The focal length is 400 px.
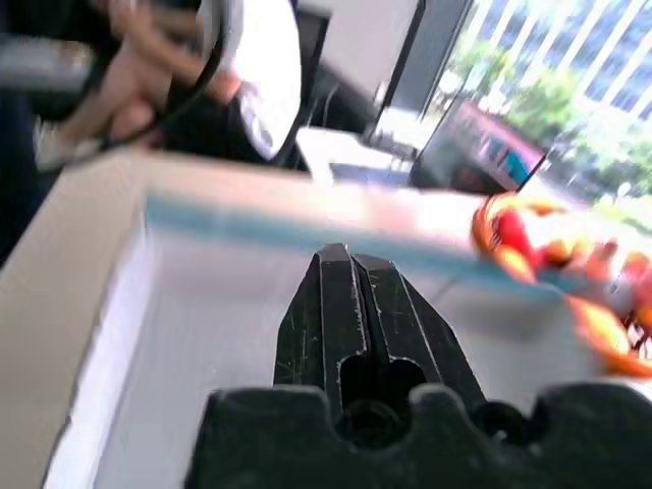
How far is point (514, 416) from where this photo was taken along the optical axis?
0.171ft

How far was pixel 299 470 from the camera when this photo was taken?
42mm

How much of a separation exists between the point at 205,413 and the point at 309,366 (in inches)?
0.73

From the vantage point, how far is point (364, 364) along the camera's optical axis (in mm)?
63

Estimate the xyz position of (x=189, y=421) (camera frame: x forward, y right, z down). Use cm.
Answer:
(20.9, -6.8, 9.3)

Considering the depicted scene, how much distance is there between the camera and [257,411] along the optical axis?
47mm

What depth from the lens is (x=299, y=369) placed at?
61mm

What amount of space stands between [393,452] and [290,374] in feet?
0.07

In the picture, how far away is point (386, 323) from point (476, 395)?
17 mm

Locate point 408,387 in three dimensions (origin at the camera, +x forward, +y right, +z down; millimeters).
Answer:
(64, 14, 23)

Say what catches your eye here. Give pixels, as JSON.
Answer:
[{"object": "person", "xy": [154, 71]}]

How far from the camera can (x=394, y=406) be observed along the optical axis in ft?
0.21

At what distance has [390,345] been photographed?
6.4 centimetres

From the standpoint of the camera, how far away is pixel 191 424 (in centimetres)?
20.9
